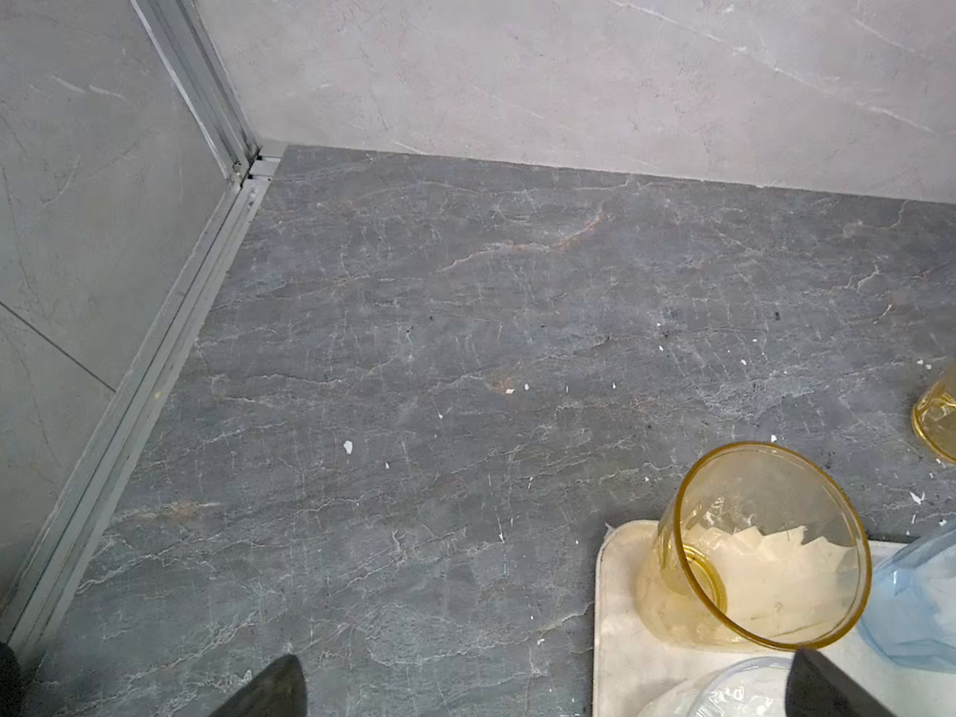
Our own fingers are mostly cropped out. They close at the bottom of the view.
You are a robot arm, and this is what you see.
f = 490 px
(1) Quick one: is the beige tray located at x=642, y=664 leftward of the tool tip?
a. Yes b. No
Solution: b.
